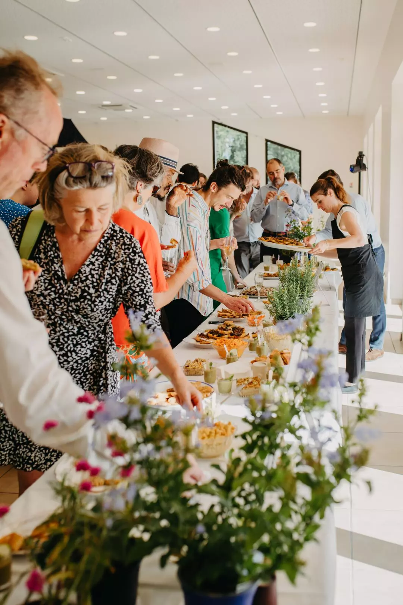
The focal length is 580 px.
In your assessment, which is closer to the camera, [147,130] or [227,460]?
[227,460]

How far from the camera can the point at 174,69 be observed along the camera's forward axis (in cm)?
872

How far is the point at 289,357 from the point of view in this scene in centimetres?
230

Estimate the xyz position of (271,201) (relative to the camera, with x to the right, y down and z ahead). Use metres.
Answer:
(0.91, -1.32, 7.56)

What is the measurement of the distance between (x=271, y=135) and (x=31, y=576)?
15.8 metres

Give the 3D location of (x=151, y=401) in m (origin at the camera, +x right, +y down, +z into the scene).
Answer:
(-0.16, 0.31, 1.79)

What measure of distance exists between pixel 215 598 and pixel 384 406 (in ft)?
11.8

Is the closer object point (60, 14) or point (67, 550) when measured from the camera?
point (67, 550)

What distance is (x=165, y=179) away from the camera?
3.58 m

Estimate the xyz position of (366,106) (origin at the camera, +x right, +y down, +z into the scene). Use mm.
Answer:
(3737, -4431, 13117)

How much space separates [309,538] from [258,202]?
284 inches

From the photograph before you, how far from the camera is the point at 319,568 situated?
1.08 metres

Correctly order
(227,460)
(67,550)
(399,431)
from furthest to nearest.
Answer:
1. (399,431)
2. (227,460)
3. (67,550)

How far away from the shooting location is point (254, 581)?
0.77 metres

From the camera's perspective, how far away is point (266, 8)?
6.00 m

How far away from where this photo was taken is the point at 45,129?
126 centimetres

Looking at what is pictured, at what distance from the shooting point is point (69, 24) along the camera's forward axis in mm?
6461

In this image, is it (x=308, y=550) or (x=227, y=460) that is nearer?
(x=308, y=550)

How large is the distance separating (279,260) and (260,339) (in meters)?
2.33

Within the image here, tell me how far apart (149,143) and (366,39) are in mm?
5147

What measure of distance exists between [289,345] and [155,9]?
4771 millimetres

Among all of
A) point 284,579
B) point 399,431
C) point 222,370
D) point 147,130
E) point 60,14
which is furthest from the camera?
point 147,130

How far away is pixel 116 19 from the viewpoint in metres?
6.24
